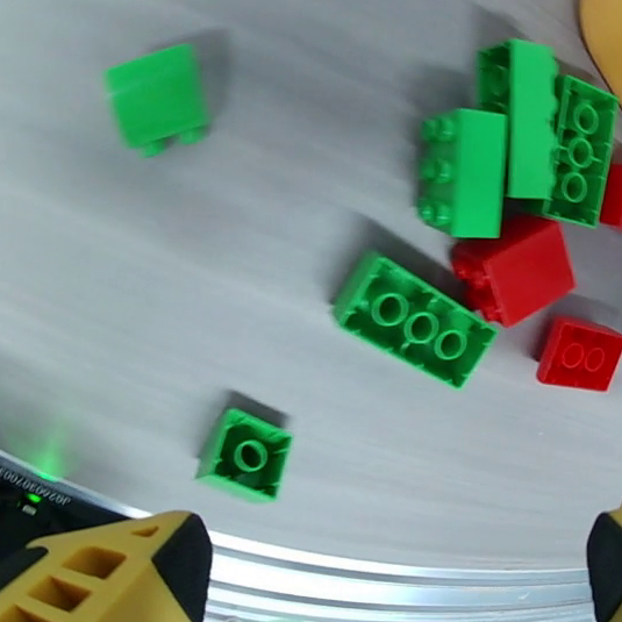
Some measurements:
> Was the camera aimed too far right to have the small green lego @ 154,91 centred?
yes
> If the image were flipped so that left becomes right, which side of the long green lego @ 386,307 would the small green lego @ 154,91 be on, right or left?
right
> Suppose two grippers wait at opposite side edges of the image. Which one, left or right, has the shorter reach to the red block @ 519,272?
right
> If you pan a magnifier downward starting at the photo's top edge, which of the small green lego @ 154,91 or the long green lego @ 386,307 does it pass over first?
the small green lego
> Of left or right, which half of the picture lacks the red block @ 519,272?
left
